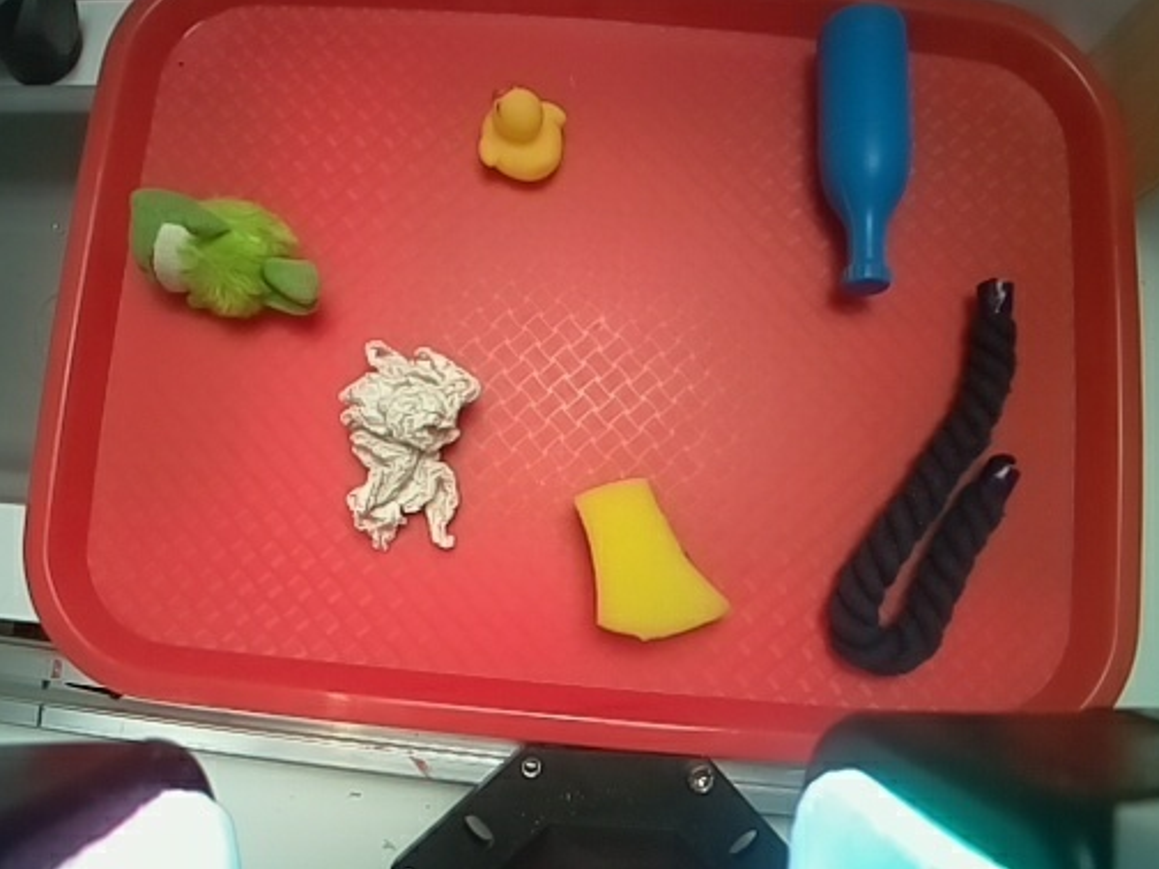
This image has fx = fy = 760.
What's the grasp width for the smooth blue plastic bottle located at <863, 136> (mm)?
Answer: That'd be about 32 mm.
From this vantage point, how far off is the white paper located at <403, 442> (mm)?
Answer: Roughly 267 mm.
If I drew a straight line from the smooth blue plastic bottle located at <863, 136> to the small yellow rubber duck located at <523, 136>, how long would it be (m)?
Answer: Looks like 0.12 m.
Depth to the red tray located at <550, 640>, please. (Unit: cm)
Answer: It's about 28 cm away.
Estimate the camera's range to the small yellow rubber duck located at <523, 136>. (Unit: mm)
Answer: 278 mm or so.
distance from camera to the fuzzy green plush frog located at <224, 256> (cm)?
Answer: Looks like 26 cm.
